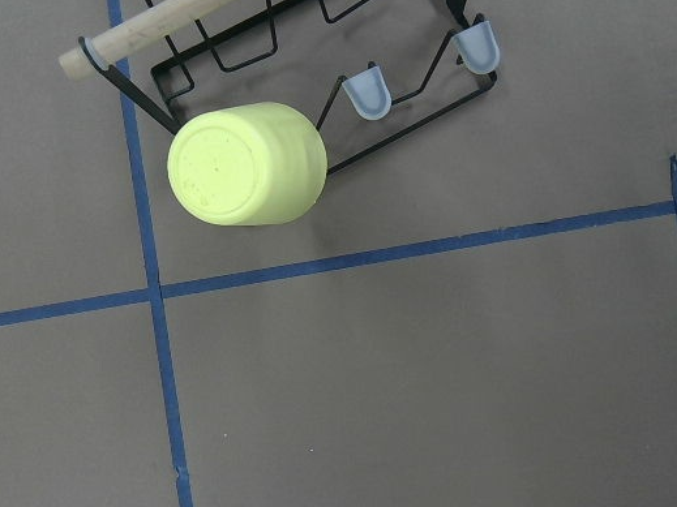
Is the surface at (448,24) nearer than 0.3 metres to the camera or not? no
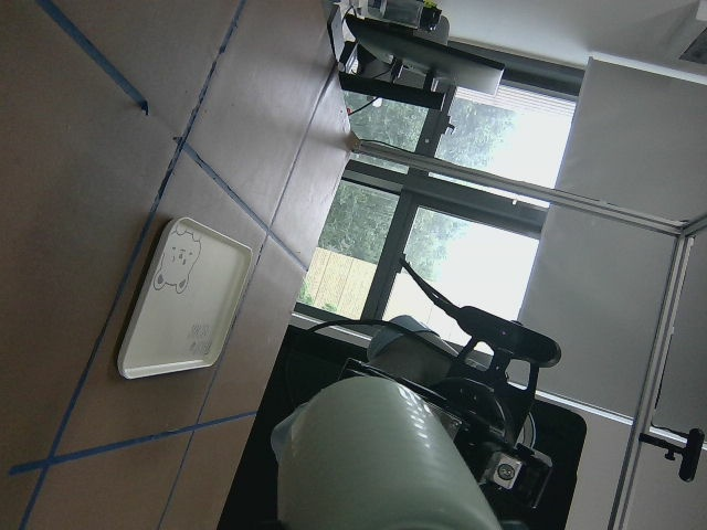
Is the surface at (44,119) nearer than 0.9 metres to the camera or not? yes
